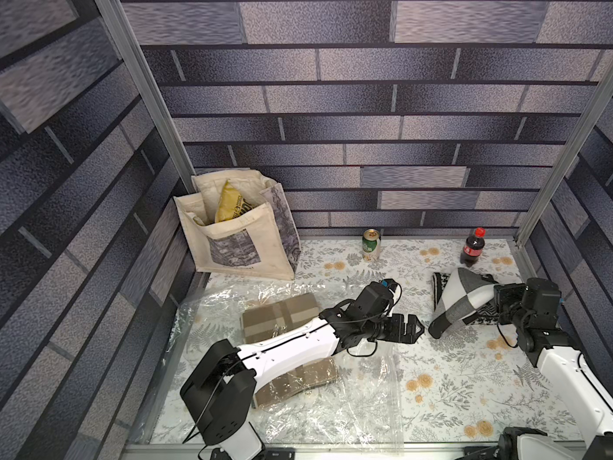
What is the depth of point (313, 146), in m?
0.985
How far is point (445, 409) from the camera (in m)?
0.837
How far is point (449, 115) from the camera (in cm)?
92.5
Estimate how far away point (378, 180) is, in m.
1.085
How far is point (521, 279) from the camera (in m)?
1.123
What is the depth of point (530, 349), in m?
0.608
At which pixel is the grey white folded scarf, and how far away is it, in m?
(467, 293), 0.894 m
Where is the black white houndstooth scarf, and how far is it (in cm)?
(486, 317), 98.5 cm
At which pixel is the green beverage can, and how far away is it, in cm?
(371, 238), 108.5 cm
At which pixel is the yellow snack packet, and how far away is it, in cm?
(232, 205), 99.6 cm
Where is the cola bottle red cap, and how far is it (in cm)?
(472, 251), 107.7 cm
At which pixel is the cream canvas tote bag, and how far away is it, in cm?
(264, 242), 101.1 cm
